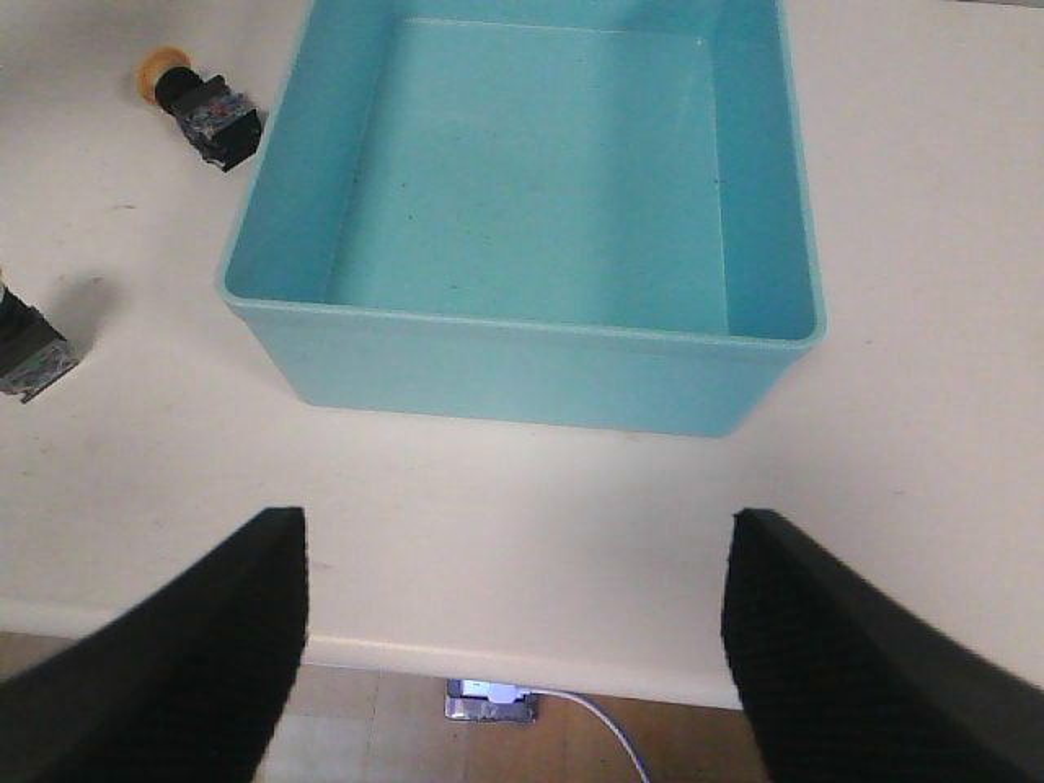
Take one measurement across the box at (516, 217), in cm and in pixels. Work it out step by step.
Actual size ≈ 23.7 cm
Opposite edges: (242, 217), (808, 217)
Size in pixels = 808 - 242 = 566 px
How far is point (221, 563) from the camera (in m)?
0.094
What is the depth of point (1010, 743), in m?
0.062
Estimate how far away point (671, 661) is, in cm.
35.4
